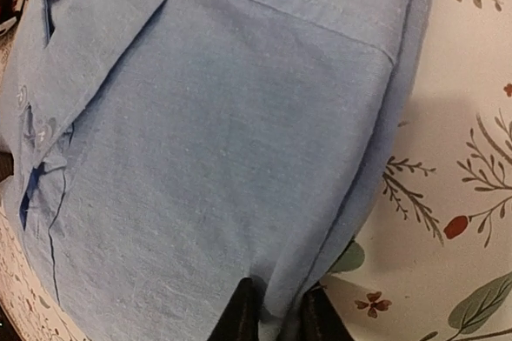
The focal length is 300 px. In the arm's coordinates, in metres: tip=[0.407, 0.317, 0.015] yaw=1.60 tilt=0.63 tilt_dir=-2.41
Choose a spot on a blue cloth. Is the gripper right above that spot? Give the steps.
Blue cloth: at (211, 83)
Going straight down, the gripper lands at: (277, 288)
Error right in the image ≈ -0.024 m
Error up in the image ≈ 0.073 m
Image right, in the arm's axes = (cos(yaw), sin(yaw)) = (cos(1.60), sin(1.60)) = (-0.029, 1.000)
Image up, in the arm's axes = (-sin(yaw), cos(yaw)) = (-1.000, -0.029)
Move = error right × image right + error up × image up = -0.024 × (-0.029, 1.000) + 0.073 × (-1.000, -0.029) = (-0.072, -0.026) m
Goal = tip + move = (0.407, 0.317) + (-0.072, -0.026) = (0.335, 0.291) m
Distance to move = √((-0.072)² + (-0.026)²) = 0.077 m
Lined up (within 0.02 m)? 0.077 ≥ 0.02, so no
